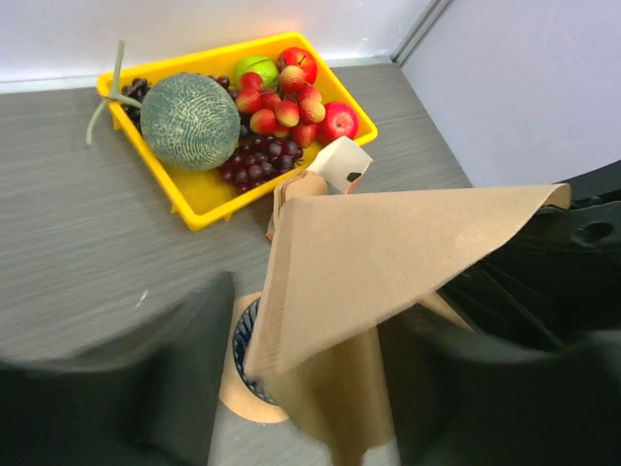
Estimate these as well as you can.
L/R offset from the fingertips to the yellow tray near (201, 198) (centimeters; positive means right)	-15.3
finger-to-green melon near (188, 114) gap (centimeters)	34.7
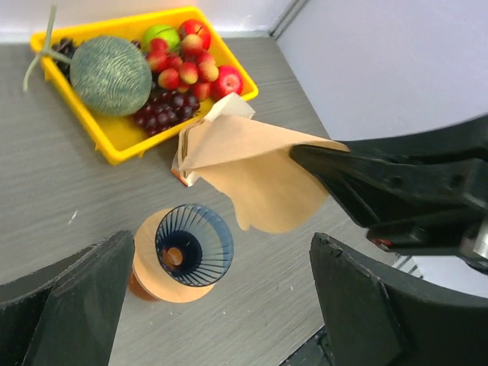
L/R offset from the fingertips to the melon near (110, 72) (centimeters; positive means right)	-16.1
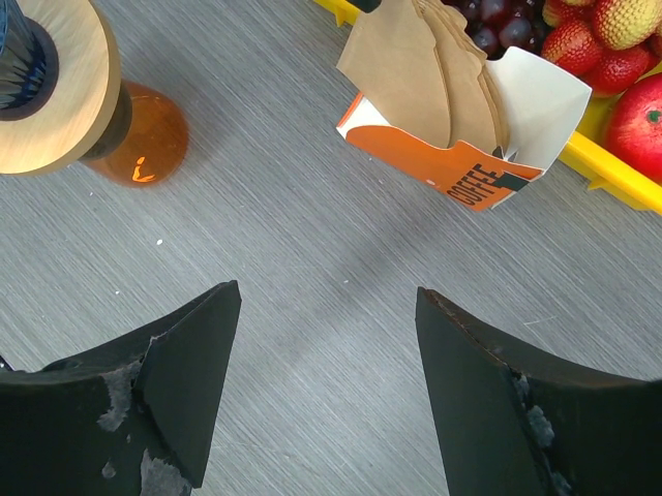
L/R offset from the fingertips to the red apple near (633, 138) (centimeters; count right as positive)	20.9
